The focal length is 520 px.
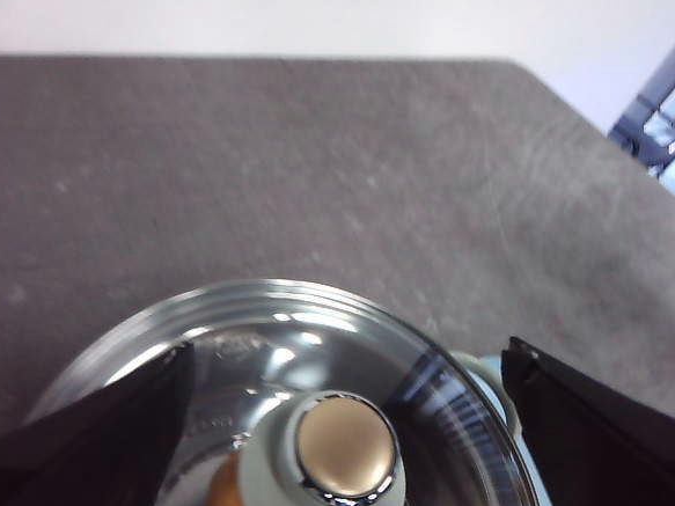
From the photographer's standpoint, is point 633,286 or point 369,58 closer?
point 633,286

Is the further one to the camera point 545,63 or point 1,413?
point 545,63

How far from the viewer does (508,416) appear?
328mm

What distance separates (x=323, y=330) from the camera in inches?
13.11

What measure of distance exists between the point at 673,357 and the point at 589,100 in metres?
0.90

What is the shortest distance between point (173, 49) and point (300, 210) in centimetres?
30.4

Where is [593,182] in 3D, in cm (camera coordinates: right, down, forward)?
(39.6, -10.9, 80.7)

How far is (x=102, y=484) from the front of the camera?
0.09 m

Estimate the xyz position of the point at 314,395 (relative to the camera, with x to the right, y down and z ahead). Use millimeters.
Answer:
(-10, 59, 220)

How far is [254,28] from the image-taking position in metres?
0.72

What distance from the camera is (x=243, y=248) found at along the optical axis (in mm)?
508

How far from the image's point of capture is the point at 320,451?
20.3cm

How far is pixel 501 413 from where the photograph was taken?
12.97 inches

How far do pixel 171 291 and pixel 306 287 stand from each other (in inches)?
6.70

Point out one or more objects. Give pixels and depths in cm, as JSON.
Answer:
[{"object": "pale green knob", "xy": [342, 452], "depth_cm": 20.5}, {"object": "lid", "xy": [285, 356], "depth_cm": 33.5}, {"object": "potato", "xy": [222, 497], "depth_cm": 28.5}]

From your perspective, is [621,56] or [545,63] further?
[621,56]

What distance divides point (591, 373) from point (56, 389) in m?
0.49

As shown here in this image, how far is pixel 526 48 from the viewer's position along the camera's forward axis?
103.2cm
